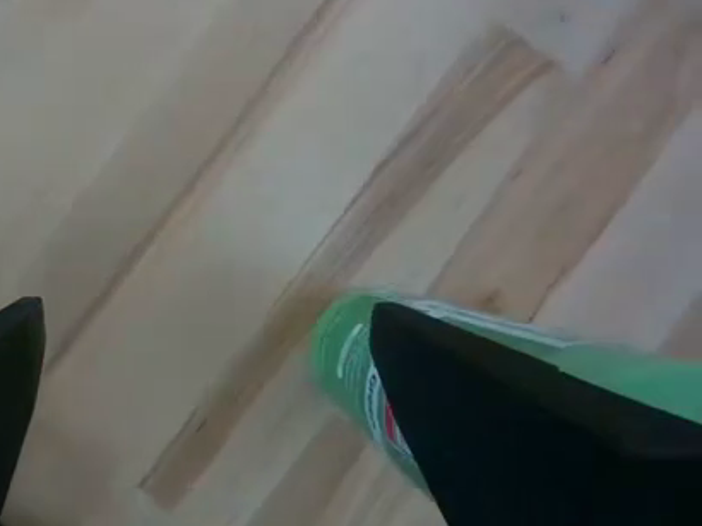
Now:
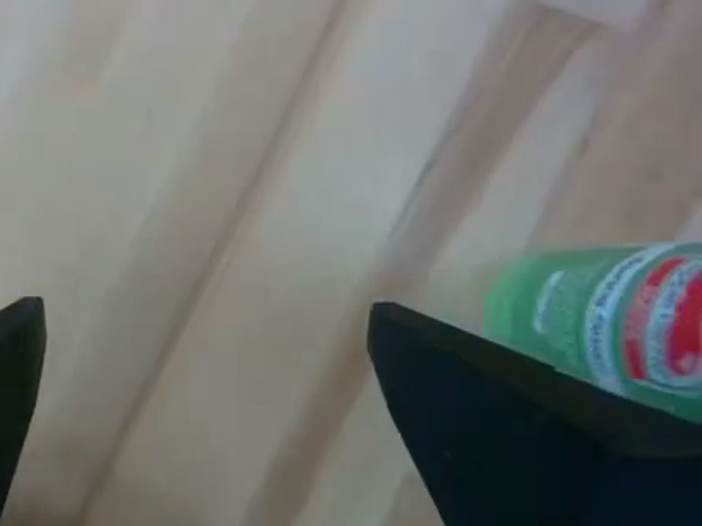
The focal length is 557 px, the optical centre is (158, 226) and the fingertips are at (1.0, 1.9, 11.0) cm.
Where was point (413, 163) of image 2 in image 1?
[364, 166]
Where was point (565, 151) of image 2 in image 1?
[499, 180]
